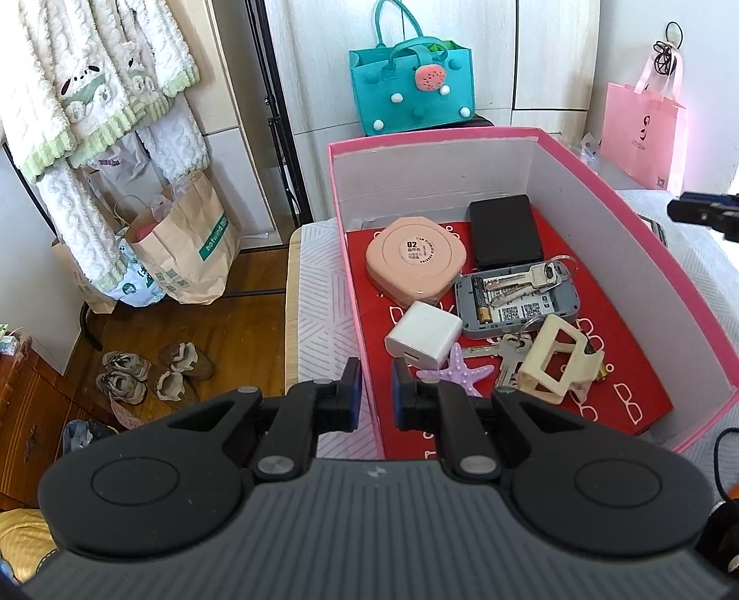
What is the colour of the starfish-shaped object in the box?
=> The starfish-shaped object is light purple.
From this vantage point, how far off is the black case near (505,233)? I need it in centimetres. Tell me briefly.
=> About 29.7 cm.
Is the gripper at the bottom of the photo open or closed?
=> It is open.
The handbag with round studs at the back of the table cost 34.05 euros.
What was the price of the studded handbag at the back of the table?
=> 34.05 euros
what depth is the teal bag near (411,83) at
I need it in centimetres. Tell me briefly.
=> It's 71.1 cm away.
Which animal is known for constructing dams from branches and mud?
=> The beaver is known for constructing dams from branches and mud.
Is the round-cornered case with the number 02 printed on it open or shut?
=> The case is shut.
